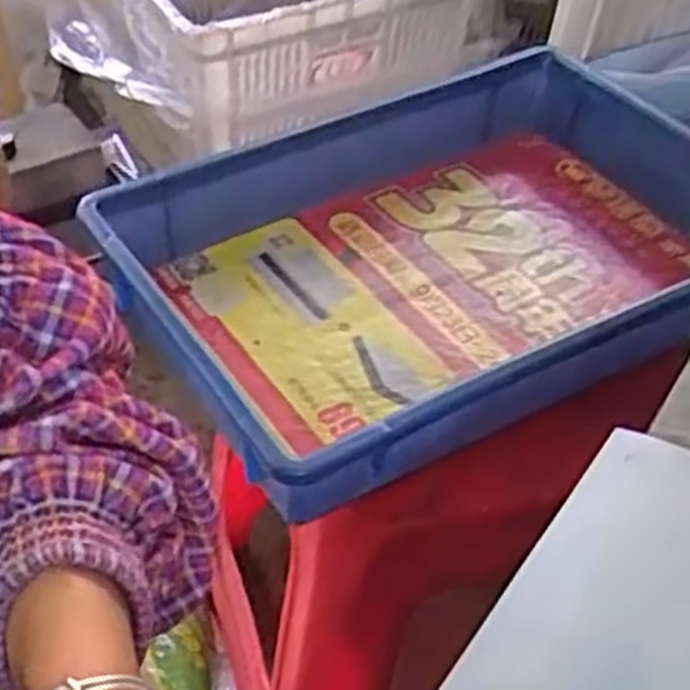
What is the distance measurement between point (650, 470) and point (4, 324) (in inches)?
10.40

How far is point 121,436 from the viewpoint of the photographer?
0.31 m

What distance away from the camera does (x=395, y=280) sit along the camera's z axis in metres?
0.74

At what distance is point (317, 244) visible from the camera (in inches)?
30.17

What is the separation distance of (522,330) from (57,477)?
48.4 centimetres

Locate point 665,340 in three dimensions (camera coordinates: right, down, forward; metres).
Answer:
(0.198, 0.000, 0.637)

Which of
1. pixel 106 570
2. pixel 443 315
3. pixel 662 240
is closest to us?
pixel 106 570

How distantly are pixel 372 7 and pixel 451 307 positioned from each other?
809 millimetres

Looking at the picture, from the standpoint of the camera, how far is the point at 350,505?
60.1 centimetres

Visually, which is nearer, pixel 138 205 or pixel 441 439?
pixel 441 439

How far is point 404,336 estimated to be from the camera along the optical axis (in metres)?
0.70

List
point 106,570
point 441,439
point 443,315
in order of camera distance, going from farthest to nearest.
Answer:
point 443,315 → point 441,439 → point 106,570

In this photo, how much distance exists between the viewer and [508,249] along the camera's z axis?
2.565 feet

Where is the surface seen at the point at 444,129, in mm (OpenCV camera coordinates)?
(85, -188, 910)

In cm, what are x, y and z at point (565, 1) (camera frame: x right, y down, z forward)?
(29.9, -46.9, 146.5)

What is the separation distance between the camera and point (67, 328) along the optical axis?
1.026 feet

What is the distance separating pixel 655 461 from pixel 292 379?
0.961 ft

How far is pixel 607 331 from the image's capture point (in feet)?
2.06

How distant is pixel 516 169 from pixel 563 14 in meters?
0.70

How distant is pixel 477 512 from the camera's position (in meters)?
0.59

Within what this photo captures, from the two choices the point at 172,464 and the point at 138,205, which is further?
the point at 138,205

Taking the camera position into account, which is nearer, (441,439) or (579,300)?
(441,439)

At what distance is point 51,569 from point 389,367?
1.407 feet
